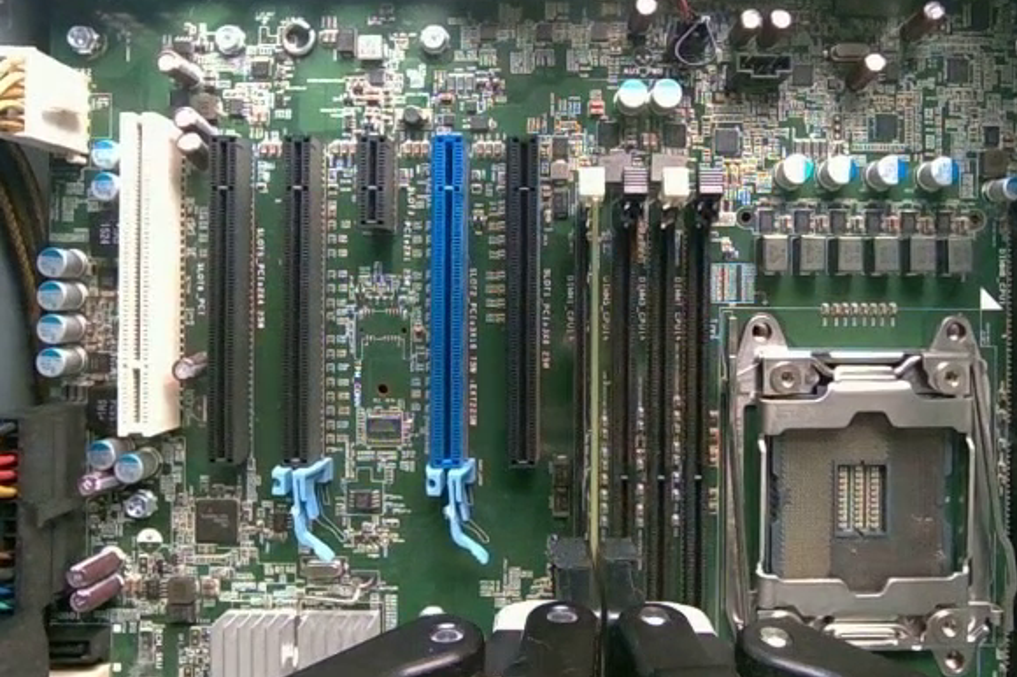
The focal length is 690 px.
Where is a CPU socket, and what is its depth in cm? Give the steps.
Position in the image: (867, 451)
Edge pixels: (726, 495), (995, 495)
Size in pixels = 995 - 726 = 269 px
Real size ≈ 7.7 cm
Depth = focal length * real size / size in pixels = 690 * 7.7 / 269 = 19.8 cm
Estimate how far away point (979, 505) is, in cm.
19.4
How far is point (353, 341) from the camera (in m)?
0.20
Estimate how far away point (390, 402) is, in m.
0.20
